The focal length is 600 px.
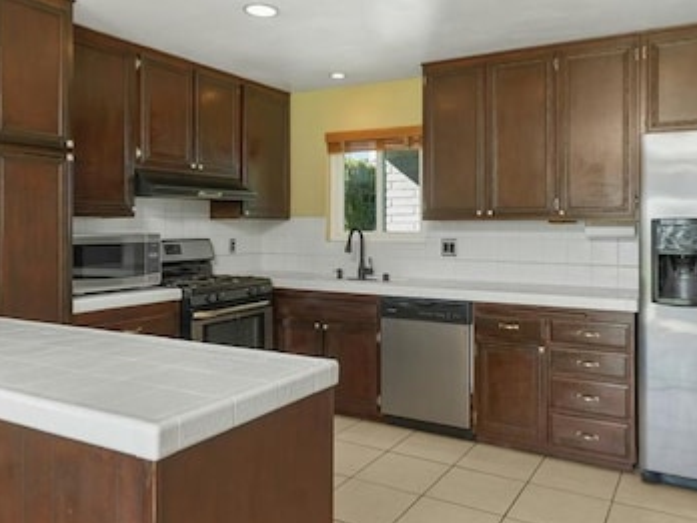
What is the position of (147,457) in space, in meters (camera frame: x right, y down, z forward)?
(-0.35, 0.34, 1.09)

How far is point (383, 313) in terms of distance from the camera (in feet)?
12.6

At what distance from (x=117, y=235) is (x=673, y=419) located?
10.2 ft

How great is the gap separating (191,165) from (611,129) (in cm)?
258

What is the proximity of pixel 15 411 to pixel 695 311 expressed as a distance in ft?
9.28

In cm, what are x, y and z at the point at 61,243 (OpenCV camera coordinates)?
(-131, -9, 280)

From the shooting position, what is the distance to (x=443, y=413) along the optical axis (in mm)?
3699

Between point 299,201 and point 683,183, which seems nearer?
point 683,183

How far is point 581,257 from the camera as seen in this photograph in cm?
375

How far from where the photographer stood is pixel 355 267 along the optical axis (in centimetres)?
459

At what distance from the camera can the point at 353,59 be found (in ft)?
12.3

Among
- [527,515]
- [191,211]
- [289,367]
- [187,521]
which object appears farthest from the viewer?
[191,211]

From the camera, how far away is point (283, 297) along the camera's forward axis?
4.25 metres

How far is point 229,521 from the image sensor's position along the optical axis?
1.26 meters

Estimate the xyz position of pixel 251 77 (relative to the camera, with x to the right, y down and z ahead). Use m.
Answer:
(-0.70, -1.35, 4.29)

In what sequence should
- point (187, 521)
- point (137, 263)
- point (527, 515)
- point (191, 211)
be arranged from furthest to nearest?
point (191, 211) > point (137, 263) > point (527, 515) > point (187, 521)

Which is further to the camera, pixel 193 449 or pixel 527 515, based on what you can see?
pixel 527 515

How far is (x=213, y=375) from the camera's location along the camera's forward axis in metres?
1.45

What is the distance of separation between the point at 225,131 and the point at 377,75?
3.76 feet

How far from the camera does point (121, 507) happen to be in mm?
1138

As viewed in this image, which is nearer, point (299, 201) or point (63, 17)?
point (63, 17)

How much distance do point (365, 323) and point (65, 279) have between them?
183 centimetres

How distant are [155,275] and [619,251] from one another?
2.83m
